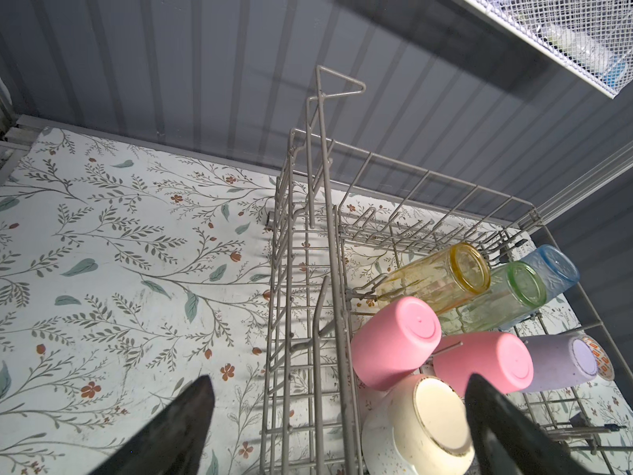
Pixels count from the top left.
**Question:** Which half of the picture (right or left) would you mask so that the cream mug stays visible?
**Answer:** Left

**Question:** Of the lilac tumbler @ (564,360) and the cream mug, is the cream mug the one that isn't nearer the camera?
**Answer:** No

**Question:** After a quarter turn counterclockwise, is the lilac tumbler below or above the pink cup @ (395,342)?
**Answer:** Above

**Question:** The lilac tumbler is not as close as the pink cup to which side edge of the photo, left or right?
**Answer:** Left

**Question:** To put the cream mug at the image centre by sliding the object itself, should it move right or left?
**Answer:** Left

